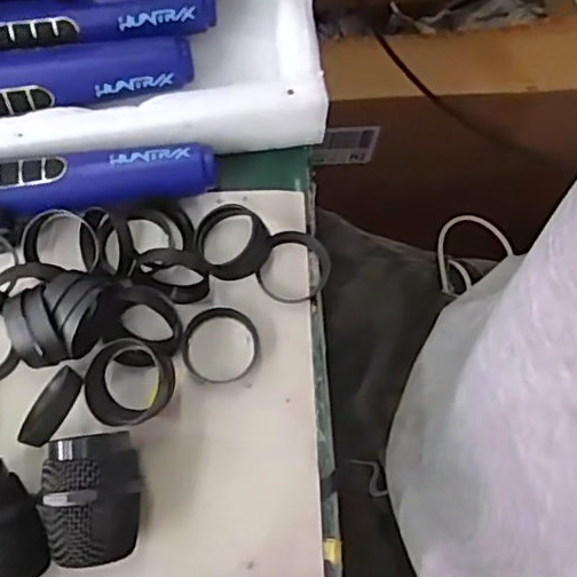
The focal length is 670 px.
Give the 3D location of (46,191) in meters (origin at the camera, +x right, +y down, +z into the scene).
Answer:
(-0.137, -0.055, 0.383)

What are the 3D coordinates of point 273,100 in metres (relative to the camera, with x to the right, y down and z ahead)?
(-0.009, -0.113, 0.401)

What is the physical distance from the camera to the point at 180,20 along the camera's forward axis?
1.342 ft

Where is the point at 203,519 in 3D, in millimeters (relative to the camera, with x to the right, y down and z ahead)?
(-45, 120, 357)

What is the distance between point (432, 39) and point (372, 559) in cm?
54.1

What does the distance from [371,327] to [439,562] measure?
0.216m

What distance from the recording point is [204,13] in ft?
1.354

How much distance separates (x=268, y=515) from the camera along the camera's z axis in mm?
360

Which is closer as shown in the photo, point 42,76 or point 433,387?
point 42,76

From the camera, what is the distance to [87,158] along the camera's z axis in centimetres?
38.7

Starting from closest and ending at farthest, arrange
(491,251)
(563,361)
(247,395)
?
(563,361)
(247,395)
(491,251)

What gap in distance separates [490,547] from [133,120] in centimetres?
31.2

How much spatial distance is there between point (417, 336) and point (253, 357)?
195 mm

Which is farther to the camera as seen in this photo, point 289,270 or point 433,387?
point 433,387

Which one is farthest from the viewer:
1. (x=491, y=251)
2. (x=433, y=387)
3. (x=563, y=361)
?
(x=491, y=251)

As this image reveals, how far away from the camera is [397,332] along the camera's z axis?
0.542m

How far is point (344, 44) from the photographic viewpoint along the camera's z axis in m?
0.734

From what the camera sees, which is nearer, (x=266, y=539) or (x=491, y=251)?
(x=266, y=539)

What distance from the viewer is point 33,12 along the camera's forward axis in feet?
1.309

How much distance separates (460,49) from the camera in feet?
2.409

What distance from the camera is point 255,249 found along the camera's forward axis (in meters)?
0.397

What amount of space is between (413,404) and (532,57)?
463 mm

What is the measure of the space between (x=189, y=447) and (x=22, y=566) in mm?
97
